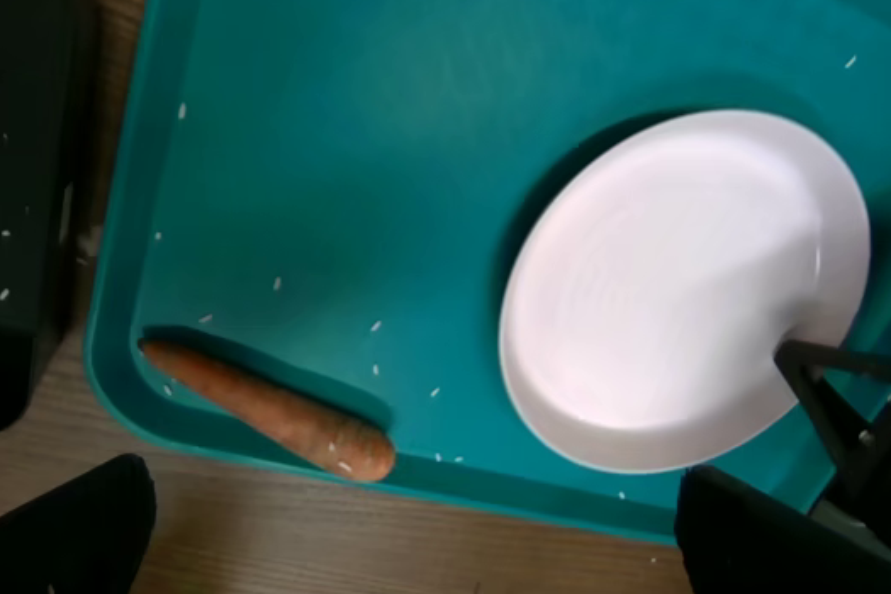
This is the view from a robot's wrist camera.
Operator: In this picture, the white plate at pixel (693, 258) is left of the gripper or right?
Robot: I'm going with right.
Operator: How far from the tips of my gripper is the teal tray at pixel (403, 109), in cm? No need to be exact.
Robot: 17 cm.
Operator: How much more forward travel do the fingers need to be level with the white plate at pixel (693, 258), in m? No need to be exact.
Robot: Roughly 0.18 m ahead of the tips.
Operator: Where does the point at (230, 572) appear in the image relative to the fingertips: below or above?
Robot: The point at (230, 572) appears below the fingertips in the image.
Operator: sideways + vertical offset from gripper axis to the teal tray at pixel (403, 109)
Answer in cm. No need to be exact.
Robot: You'd move 1 cm left and 4 cm up.
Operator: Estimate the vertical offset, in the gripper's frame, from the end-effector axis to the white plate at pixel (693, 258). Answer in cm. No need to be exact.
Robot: You'd move 3 cm down.
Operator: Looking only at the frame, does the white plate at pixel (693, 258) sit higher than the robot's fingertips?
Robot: Yes.
